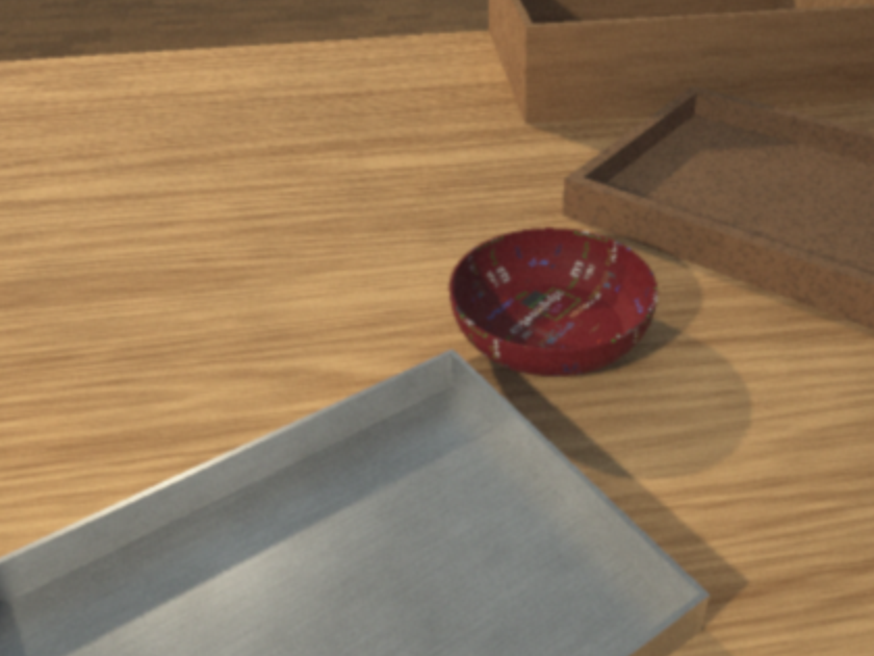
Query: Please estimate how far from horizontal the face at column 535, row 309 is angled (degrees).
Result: 0°
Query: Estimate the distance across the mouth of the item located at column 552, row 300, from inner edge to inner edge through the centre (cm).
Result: 8.9 cm
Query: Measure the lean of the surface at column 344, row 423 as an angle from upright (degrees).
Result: 1°
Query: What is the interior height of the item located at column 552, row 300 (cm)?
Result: 2.4 cm
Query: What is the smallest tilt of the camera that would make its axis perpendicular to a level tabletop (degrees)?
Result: 51°
